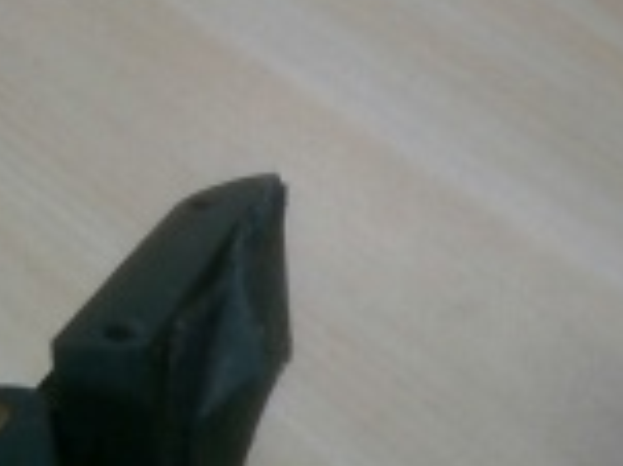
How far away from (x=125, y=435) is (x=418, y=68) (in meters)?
0.12

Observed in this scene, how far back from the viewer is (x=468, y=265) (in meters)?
0.16

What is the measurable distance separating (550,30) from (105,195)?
94 mm

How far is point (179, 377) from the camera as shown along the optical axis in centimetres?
7.3

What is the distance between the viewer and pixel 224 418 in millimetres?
83

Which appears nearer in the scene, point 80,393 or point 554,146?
point 80,393

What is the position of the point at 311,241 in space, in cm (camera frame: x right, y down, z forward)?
(0.1, 0.1, 16.8)

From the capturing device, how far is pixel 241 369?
3.39 inches

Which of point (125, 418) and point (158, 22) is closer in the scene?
point (125, 418)

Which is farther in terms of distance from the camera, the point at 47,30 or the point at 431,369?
the point at 47,30

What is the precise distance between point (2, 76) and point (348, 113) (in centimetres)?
7.9

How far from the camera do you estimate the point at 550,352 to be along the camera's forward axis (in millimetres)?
147

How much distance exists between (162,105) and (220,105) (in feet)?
0.04

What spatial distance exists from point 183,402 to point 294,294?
91mm

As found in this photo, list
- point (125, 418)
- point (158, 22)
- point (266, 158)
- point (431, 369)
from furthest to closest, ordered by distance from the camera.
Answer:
point (158, 22), point (266, 158), point (431, 369), point (125, 418)

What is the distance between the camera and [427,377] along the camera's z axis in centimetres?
15.2

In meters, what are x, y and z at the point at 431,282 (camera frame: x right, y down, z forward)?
(0.021, 0.009, 0.158)

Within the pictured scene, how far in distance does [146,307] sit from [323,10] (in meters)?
0.13

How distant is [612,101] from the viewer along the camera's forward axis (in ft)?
0.54

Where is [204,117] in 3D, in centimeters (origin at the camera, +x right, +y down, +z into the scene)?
(-2.1, -2.4, 18.7)

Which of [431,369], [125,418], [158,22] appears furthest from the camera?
[158,22]

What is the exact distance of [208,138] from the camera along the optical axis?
185 mm

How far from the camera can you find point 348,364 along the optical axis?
156mm
